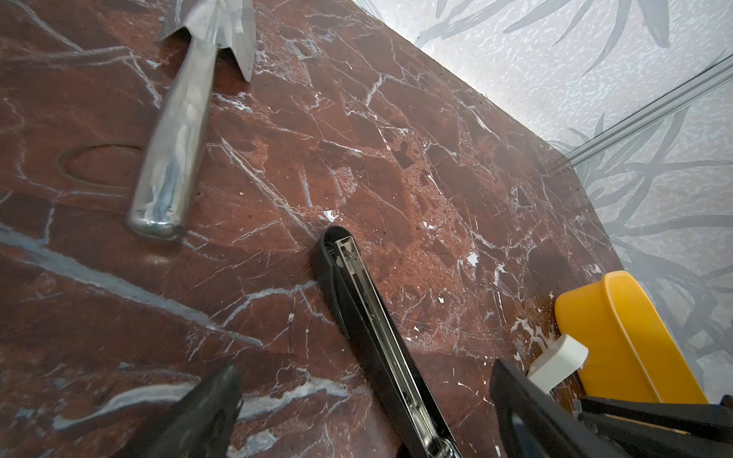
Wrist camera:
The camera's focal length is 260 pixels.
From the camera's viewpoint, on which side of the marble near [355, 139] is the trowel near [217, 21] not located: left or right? Right.
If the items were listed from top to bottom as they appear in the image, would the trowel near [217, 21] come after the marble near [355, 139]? No.
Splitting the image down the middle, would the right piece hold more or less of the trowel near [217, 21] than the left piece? Less.
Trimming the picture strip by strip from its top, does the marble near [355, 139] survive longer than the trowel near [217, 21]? Yes.
